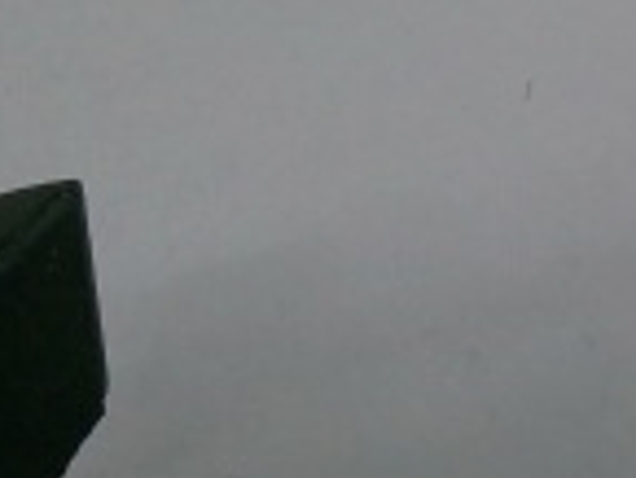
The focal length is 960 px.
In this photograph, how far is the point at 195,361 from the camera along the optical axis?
0.140 m

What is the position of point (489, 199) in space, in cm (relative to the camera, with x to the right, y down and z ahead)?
(2.8, -0.6, 15.1)

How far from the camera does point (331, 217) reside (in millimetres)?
151

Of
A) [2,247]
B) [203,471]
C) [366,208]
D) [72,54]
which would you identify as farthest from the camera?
[72,54]

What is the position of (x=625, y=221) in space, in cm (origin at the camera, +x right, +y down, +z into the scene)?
(4.9, -0.3, 14.7)

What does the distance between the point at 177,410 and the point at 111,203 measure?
3.7 cm

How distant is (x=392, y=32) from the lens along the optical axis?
172 mm

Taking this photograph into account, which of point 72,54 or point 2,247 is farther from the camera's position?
point 72,54

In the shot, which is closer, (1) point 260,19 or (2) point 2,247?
(2) point 2,247

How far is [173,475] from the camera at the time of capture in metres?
0.132

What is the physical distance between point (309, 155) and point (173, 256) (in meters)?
0.027

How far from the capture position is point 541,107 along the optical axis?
0.160 m

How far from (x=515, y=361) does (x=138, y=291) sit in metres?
0.056

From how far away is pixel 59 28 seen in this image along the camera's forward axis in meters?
0.177

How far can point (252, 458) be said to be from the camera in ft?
0.433

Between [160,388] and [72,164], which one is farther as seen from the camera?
[72,164]

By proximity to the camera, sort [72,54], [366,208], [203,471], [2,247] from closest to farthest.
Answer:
[2,247] → [203,471] → [366,208] → [72,54]

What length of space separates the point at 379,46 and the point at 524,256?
0.049 m

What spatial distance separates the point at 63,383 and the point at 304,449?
0.162 feet

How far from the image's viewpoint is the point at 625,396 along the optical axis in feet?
0.432

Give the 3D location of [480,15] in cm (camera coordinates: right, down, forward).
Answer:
(3.0, -4.1, 17.3)

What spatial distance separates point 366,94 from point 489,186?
28 mm

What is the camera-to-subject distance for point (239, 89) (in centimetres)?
16.7
